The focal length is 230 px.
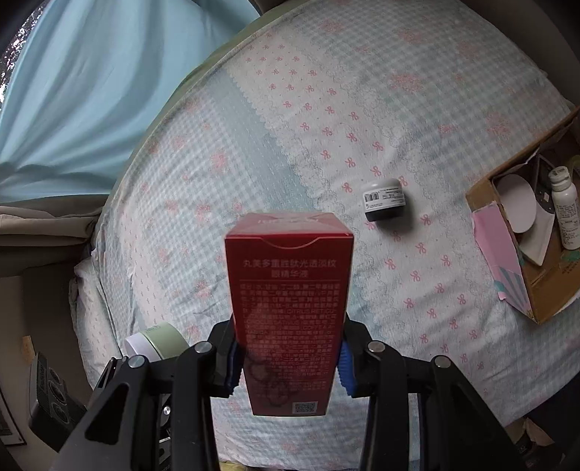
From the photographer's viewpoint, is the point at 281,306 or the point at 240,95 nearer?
the point at 281,306

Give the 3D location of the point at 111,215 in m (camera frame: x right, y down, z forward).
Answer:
(-0.648, -0.083, 0.642)

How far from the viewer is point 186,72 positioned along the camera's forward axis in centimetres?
62.7

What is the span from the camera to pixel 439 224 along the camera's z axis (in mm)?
257

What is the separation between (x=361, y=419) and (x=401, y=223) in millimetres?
330

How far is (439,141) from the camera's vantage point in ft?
0.821

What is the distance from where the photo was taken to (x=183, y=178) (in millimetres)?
460

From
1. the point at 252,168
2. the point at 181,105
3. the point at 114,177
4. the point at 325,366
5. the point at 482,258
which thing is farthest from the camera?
the point at 114,177

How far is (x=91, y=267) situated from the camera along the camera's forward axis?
72.2 cm

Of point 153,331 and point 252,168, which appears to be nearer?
point 153,331

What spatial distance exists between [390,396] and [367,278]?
264mm

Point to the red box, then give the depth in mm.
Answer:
[289,307], 76 mm

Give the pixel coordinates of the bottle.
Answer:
(564, 210)

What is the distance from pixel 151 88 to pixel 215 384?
95.0cm

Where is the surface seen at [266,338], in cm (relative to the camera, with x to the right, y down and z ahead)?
(-0.9, 3.9, 8.0)

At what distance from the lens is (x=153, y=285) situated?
518mm

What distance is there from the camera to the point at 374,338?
0.956 feet

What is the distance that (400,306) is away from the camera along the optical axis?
0.279 m

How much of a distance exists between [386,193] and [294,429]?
45.4 cm
